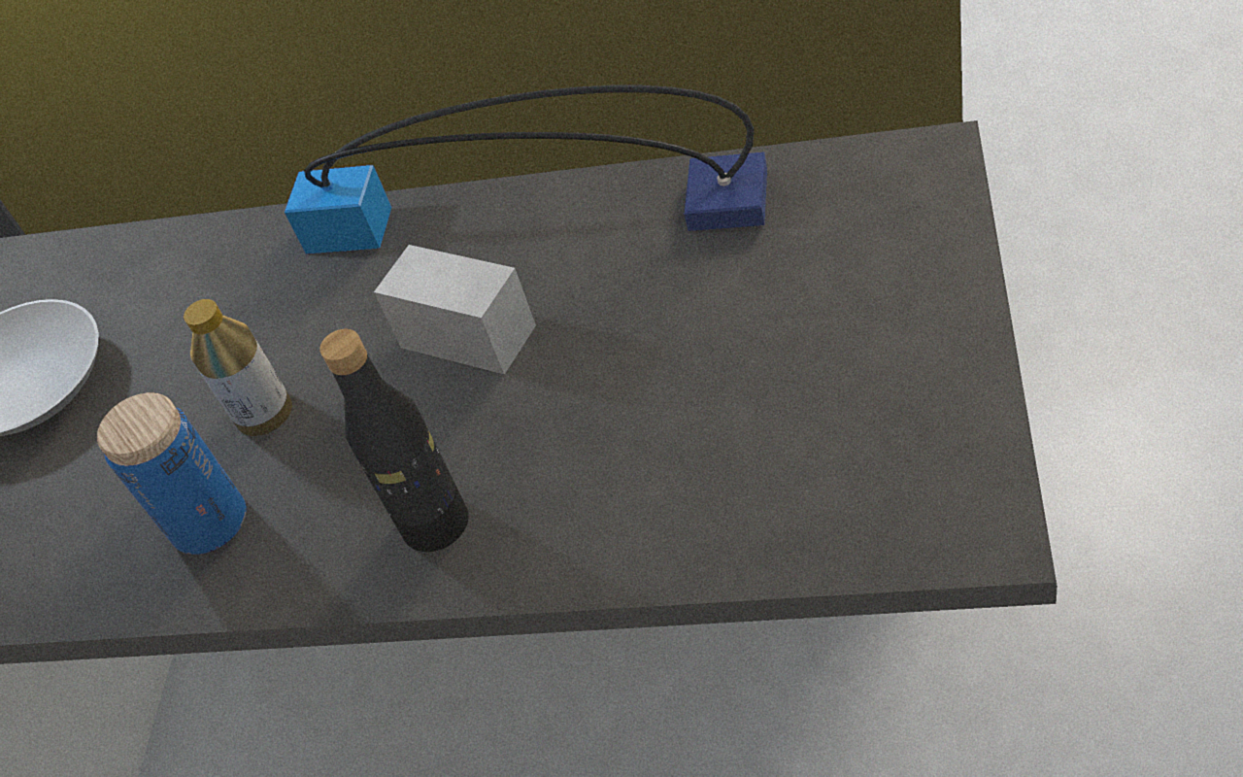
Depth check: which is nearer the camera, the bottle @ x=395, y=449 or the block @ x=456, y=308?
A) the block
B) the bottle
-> B)
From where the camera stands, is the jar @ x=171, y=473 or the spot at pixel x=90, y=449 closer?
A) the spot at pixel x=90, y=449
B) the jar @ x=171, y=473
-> B)
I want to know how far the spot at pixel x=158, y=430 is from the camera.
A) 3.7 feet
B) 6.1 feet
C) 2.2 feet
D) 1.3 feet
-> A)
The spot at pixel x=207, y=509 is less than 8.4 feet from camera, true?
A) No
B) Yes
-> B)
